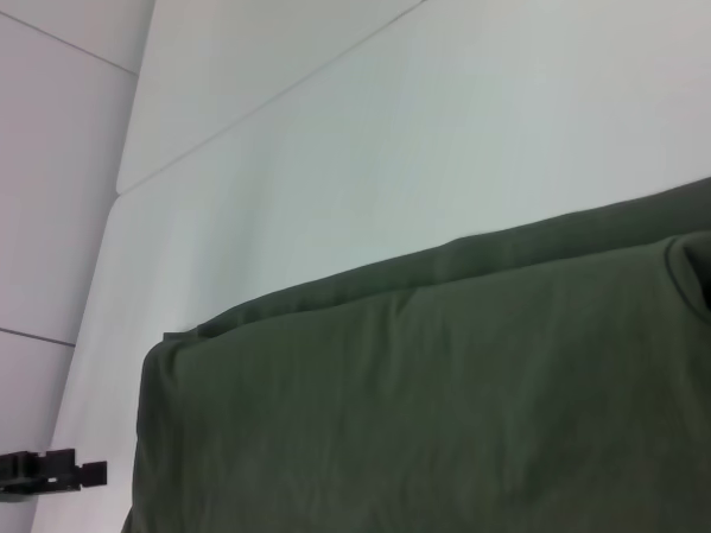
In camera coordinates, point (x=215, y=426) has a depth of 22 in.
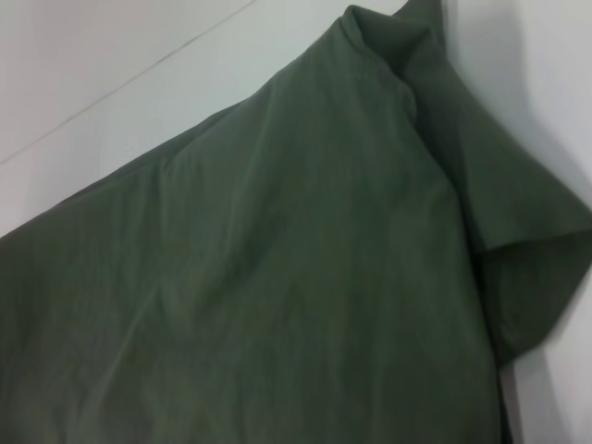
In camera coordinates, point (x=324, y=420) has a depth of 10 in.
